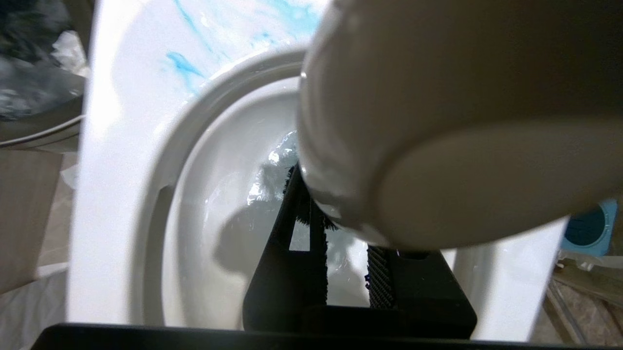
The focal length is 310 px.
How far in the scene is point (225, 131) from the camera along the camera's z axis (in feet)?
0.980

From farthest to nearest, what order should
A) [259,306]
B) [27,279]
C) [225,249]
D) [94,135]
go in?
[27,279], [225,249], [94,135], [259,306]

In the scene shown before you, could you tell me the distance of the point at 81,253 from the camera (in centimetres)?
21.9

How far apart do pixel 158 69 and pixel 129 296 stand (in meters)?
0.163

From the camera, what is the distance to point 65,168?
0.609m

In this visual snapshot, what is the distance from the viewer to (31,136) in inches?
12.92

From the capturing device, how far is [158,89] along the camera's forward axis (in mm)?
219

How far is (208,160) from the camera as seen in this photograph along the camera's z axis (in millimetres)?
301

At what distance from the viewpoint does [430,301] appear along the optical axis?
0.245 feet

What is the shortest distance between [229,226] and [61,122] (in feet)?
0.682

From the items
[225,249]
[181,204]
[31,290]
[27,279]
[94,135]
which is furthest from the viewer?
[27,279]

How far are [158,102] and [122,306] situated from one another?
14.7 centimetres

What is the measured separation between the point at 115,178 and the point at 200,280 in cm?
14.3

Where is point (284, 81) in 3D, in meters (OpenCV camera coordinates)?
(-0.025, -0.086, 0.279)

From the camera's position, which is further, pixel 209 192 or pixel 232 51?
pixel 209 192

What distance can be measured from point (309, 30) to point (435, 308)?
0.204 meters

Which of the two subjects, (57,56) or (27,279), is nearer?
(57,56)

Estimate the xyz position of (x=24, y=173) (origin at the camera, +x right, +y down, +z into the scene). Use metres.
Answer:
(-0.495, -0.007, 0.534)

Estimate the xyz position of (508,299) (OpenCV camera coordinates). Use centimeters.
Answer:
(15.8, 9.8, 25.1)

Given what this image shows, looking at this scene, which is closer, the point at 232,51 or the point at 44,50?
the point at 232,51

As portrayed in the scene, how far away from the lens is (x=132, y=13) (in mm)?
215

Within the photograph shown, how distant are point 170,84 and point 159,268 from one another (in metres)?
0.153

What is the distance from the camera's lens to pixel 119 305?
0.726ft
